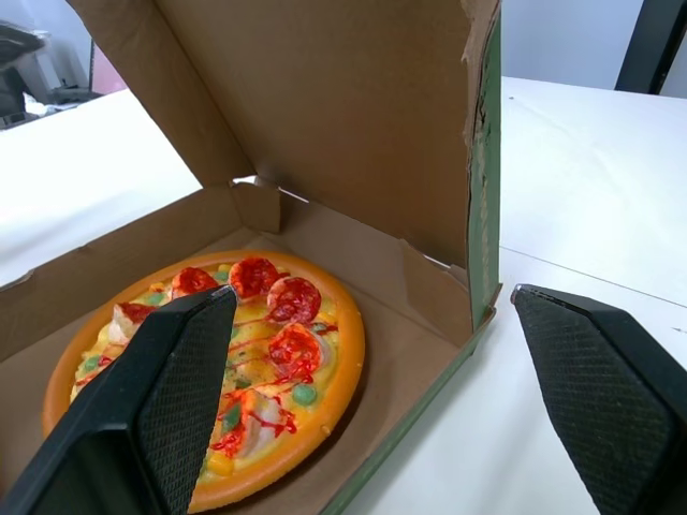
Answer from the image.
Query: Looking at this photo, is the point at (647, 337) or the point at (640, 300) farther from where the picture was taken?
Result: The point at (640, 300)
Query: The point at (203, 55) nearer to the lens than the point at (334, 428)? Reply YES or NO.
Result: NO
Query: The point at (615, 361) is how far from the camera?
Result: Around 6.7 cm
Query: What distance is the point at (363, 332) from the camera at?
Result: Around 23.7 cm
Query: The point at (334, 428) to the point at (640, 300), how far?
Result: Around 21.7 cm
Query: Range to the point at (273, 336)?
Result: Around 23.2 cm
Query: For the log: distance between the point at (647, 337) and the point at (273, 336)?
Result: Around 18.8 cm
